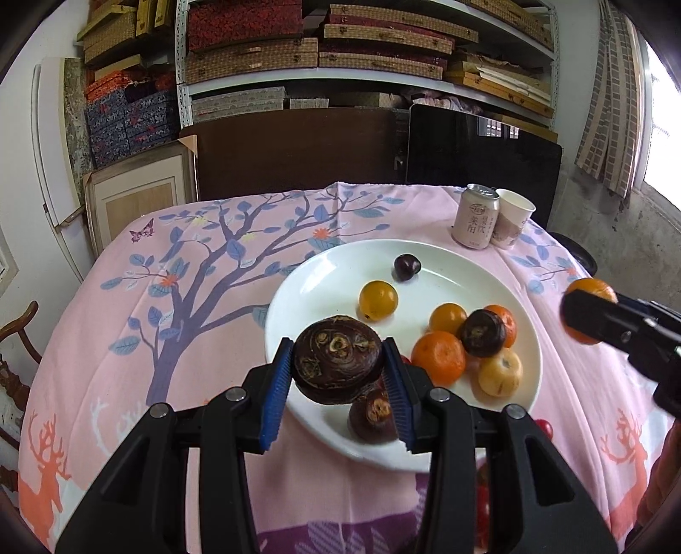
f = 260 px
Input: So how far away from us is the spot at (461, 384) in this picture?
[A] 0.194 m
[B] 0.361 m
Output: [A]
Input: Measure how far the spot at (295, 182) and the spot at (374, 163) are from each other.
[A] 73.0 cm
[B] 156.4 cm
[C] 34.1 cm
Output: [C]
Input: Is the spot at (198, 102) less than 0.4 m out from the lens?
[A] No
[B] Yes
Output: [A]
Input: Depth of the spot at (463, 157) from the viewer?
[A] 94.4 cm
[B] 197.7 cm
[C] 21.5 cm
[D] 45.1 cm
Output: [A]
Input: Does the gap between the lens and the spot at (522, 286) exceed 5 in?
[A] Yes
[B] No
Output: [A]
